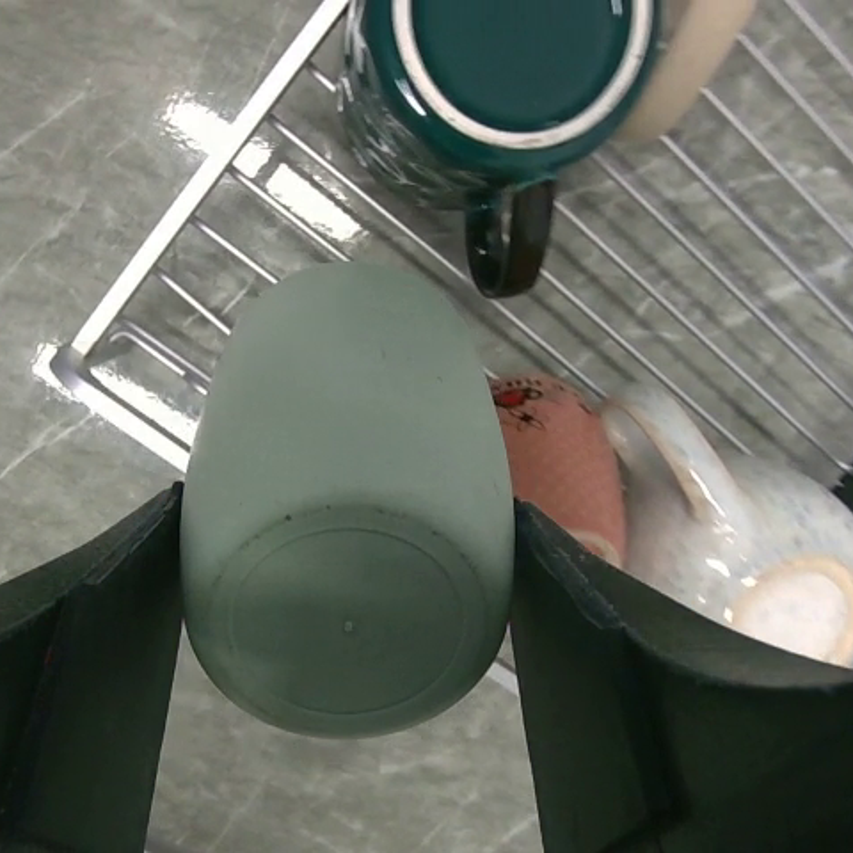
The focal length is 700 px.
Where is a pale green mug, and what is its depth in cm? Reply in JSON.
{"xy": [347, 537], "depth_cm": 10.8}
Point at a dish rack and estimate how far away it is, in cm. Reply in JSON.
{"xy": [754, 262], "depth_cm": 33.7}
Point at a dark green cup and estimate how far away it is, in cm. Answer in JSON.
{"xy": [470, 98], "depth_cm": 18.4}
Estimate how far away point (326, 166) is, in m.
0.304
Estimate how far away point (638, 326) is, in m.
0.337
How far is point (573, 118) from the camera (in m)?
0.187
